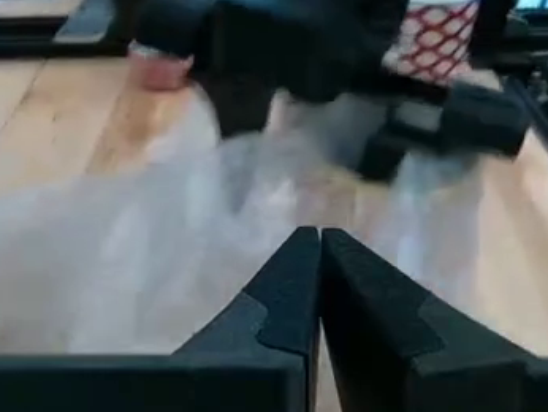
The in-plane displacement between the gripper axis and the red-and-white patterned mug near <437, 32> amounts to 11.3 centimetres right and 1.7 centimetres up.
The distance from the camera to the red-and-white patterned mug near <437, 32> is 39.1 centimetres.
